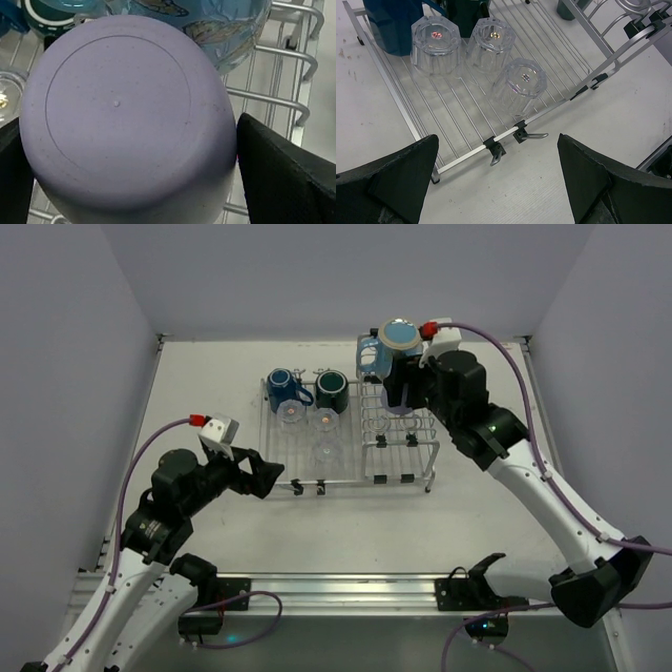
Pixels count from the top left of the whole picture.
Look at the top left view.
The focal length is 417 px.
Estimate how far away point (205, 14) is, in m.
0.153
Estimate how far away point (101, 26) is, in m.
0.128
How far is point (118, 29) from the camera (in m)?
0.127
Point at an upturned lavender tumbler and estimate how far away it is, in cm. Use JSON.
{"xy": [126, 119], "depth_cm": 11.5}
